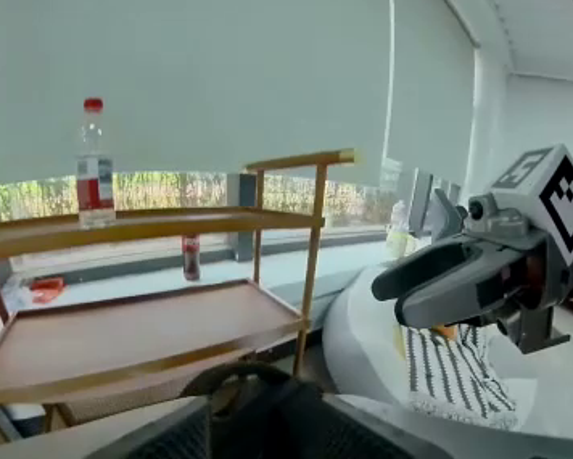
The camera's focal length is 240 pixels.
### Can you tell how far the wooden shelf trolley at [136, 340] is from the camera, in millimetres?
396 mm.

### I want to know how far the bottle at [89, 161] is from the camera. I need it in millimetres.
340 mm.

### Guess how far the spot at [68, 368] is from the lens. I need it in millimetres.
279 mm.

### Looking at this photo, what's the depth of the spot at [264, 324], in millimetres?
505 mm.

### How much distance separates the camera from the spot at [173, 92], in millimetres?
726 mm.

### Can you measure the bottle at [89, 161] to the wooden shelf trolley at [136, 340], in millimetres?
347 mm.

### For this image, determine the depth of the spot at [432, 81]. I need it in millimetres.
1716 mm.

